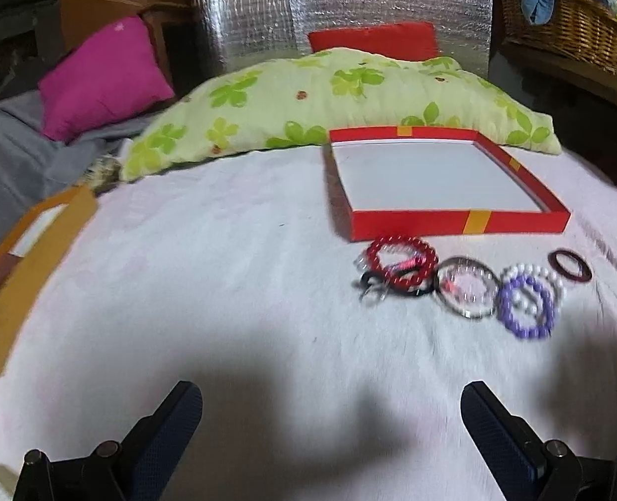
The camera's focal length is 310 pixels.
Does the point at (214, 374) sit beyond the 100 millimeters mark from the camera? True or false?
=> True
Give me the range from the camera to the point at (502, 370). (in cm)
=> 16.7 centimeters from the camera.
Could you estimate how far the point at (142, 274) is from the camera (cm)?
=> It's 29.0 centimeters away.
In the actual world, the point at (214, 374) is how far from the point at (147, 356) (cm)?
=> About 6.6 centimeters, straight-line.
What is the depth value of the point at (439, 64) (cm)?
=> It's 64.6 centimeters away.
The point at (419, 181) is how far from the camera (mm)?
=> It's roughly 355 millimeters from the lens.
